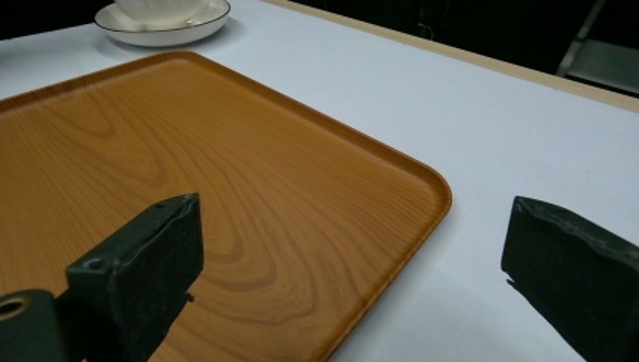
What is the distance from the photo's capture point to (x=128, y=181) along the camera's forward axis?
24.7 cm

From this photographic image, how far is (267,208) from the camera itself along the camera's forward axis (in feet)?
0.752

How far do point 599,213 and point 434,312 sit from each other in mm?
152

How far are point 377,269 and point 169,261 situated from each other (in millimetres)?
146

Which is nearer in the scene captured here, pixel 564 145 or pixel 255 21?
pixel 564 145

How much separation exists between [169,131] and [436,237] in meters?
0.241

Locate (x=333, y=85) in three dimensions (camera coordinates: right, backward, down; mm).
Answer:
(17, -368, -107)

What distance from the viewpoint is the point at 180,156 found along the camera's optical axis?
27.0cm

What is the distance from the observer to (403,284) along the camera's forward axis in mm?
192

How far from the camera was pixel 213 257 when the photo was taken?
20.0 centimetres

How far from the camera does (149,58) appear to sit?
39.0cm

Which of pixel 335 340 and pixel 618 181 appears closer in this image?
pixel 335 340

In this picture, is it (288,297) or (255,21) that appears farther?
(255,21)

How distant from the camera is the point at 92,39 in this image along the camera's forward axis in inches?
18.25

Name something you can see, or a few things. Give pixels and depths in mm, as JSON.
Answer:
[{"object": "tray", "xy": [226, 174], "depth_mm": 255}]

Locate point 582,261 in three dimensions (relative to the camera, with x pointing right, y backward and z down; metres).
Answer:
(0.054, -0.066, 0.017)

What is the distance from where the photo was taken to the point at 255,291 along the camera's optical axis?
0.184m

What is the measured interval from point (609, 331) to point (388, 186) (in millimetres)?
186
